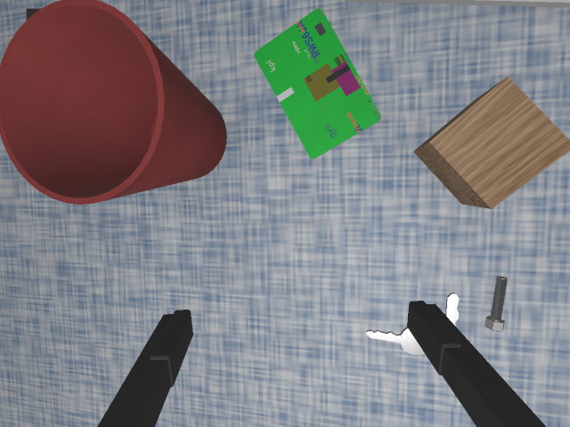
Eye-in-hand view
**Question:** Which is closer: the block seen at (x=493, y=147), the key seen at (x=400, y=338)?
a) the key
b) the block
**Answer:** b

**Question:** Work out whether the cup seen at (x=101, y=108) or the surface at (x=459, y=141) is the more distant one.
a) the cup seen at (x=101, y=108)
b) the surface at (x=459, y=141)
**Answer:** a

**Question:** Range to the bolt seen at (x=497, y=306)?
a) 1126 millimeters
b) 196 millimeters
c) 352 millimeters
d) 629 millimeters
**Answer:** b

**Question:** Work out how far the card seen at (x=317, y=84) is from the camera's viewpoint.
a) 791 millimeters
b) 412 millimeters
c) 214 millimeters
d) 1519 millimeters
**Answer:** c

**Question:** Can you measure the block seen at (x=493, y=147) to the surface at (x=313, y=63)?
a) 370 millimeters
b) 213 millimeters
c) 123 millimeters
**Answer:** c

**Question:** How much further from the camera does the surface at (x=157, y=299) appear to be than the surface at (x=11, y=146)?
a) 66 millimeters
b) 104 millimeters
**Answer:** b

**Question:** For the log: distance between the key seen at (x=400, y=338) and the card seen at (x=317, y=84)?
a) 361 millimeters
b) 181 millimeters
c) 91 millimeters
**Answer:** b

